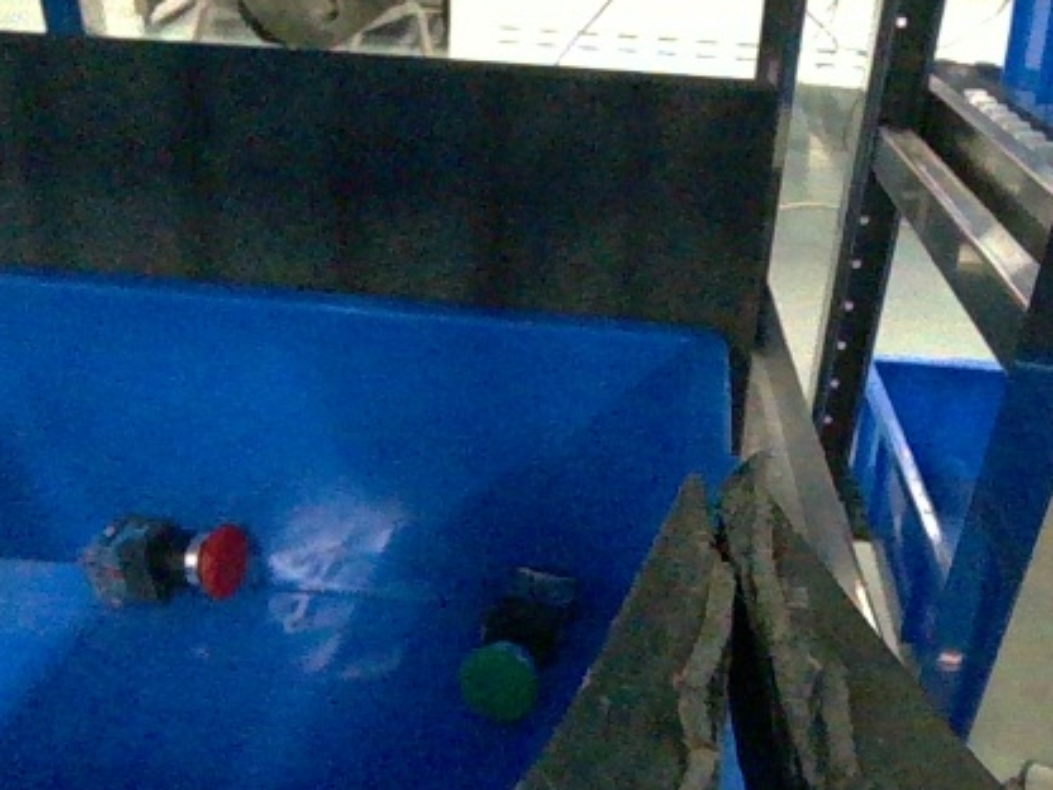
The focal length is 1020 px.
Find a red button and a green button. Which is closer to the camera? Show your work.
Red button: pixel (218, 555), depth ≈ 50.6 cm
Green button: pixel (499, 684), depth ≈ 45.5 cm
Compare the depths: 45.5 < 50.6
Answer: green button
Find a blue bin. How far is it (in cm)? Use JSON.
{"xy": [403, 454], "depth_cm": 50.5}
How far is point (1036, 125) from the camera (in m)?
0.84
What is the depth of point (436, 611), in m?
0.53
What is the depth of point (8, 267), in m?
0.50
